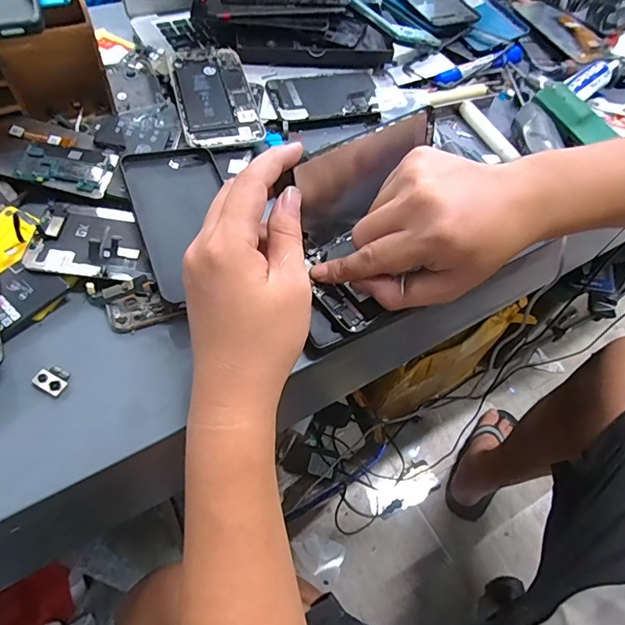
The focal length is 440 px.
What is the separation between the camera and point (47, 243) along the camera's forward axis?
322 mm

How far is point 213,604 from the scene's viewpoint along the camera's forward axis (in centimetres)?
22.8

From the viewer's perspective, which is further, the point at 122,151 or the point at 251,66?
the point at 251,66

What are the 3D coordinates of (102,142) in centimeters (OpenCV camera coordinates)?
(-18.5, -14.9, 38.6)

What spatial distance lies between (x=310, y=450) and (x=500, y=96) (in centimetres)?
59.3

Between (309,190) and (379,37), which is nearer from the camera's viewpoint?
(309,190)

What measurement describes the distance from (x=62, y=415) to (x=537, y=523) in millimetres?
1004

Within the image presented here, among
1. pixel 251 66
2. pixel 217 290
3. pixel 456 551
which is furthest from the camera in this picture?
pixel 456 551

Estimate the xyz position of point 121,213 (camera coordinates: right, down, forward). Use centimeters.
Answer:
(-15.2, -7.8, 34.8)

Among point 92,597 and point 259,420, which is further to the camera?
point 92,597

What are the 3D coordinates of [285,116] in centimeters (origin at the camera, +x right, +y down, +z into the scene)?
(-2.8, -20.0, 44.5)

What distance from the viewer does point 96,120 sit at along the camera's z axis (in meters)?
0.420

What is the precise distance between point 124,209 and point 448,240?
9.87 inches

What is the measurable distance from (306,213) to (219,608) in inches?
11.15

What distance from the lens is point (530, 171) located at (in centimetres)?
28.7

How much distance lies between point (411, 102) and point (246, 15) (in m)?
0.208

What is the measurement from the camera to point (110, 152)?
38.3cm

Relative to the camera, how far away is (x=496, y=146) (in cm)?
45.4

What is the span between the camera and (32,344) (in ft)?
0.984

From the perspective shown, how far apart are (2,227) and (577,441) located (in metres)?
0.717

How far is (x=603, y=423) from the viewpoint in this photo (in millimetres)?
583

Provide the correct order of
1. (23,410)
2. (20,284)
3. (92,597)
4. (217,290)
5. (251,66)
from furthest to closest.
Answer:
(92,597), (251,66), (20,284), (23,410), (217,290)

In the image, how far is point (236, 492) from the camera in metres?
0.235
